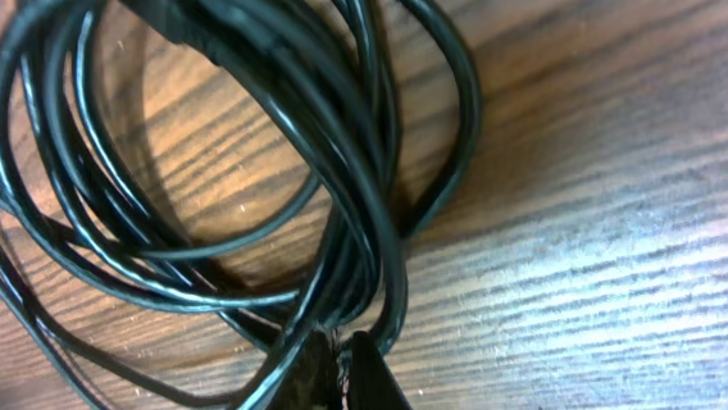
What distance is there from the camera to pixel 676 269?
9.1 centimetres

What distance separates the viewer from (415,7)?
0.084 metres

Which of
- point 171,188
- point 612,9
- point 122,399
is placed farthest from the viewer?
point 122,399

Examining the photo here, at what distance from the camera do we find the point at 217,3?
8.5 cm

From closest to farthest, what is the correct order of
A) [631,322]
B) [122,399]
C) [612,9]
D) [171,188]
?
[612,9], [631,322], [171,188], [122,399]

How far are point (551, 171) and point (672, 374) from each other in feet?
0.191

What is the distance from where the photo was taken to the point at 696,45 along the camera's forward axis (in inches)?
2.93

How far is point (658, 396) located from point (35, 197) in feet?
0.669

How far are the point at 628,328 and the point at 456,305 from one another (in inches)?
1.54

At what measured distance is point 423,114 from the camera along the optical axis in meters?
0.094

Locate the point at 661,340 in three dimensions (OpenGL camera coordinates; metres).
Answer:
(0.068, -0.031, -0.098)

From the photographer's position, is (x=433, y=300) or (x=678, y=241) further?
(x=433, y=300)

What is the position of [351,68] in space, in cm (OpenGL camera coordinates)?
(-0.3, 3.1, -9.2)

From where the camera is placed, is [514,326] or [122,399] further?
[122,399]

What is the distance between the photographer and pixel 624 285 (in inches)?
3.75

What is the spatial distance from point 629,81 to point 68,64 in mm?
143

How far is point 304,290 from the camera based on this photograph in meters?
0.113

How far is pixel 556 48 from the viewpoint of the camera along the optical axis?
0.081 metres

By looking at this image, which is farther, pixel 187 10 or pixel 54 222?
pixel 54 222

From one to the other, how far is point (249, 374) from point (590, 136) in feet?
0.435

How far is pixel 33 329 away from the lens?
0.591 feet

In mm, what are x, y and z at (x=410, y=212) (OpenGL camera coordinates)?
(11, -2, -103)

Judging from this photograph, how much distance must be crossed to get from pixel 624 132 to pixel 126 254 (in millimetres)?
133
